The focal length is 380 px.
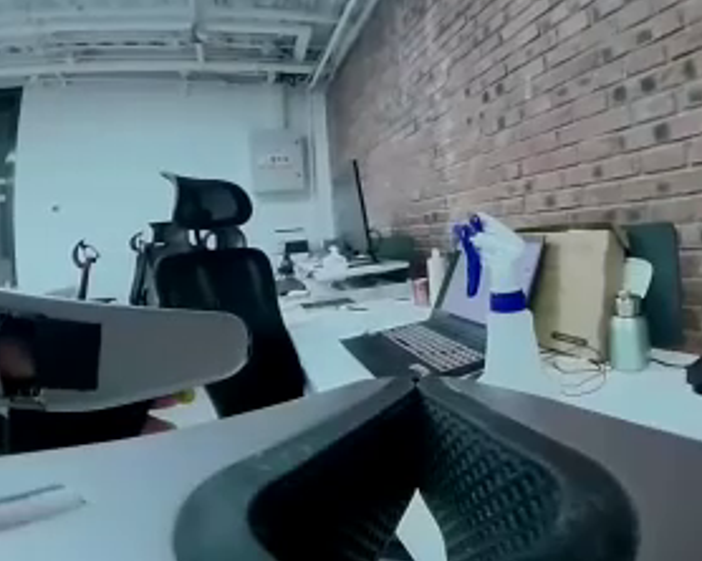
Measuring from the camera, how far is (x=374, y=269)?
1.619m

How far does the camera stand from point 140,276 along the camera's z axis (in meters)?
3.064

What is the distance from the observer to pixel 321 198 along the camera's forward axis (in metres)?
3.594

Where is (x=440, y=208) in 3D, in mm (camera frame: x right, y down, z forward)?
(382, -302, 1588)

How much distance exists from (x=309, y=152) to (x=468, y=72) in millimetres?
2500

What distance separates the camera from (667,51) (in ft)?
1.693

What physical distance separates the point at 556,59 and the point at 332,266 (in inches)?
46.50

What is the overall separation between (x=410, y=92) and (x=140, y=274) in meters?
2.584

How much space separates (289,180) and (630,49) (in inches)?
123.87

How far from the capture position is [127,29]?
2.356 m

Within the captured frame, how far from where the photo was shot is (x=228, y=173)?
3.415 metres

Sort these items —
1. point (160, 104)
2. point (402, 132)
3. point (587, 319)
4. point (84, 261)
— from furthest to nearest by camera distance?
point (160, 104), point (84, 261), point (402, 132), point (587, 319)

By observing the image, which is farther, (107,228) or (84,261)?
(107,228)

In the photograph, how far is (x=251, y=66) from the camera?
290.5 centimetres

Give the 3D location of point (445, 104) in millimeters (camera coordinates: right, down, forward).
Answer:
(379, -712, 1411)

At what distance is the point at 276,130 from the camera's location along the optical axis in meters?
3.404

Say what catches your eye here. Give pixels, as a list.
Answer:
- bottle (498, 284)

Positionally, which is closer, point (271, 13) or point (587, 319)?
point (587, 319)
